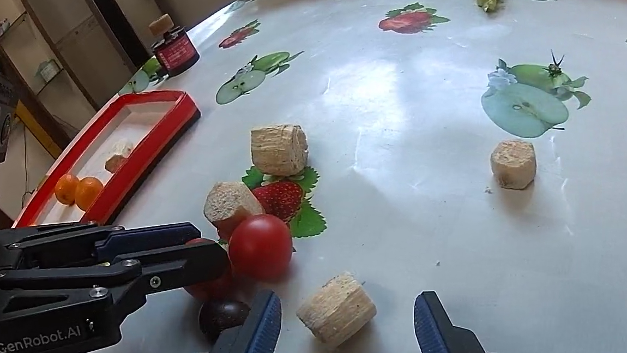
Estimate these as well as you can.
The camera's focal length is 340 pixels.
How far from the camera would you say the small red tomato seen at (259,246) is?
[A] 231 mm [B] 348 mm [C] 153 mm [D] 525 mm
[C] 153 mm
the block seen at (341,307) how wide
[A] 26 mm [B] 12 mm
[A] 26 mm
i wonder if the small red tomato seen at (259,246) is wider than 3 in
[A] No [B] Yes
[A] No
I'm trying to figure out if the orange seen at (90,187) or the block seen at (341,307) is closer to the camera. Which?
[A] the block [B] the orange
[A] the block
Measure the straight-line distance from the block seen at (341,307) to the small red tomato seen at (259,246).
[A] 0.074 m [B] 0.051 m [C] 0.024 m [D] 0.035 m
[B] 0.051 m
